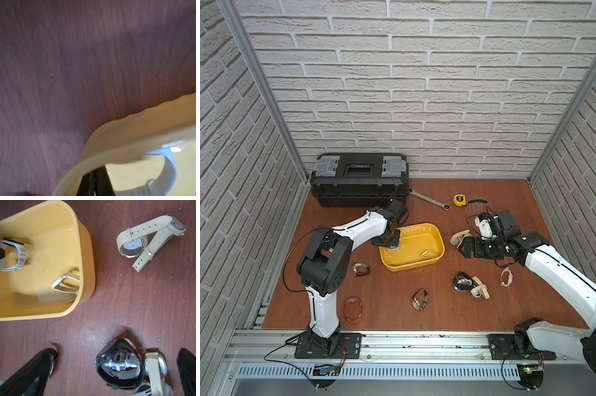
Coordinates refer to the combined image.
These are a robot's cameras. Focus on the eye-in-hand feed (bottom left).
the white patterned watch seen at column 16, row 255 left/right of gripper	left
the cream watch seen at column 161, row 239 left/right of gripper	right
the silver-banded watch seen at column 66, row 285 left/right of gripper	left
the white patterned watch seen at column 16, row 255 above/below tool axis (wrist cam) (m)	0.011 up
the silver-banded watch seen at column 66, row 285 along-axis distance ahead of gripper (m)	0.164
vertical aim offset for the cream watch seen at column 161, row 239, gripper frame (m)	0.059 up
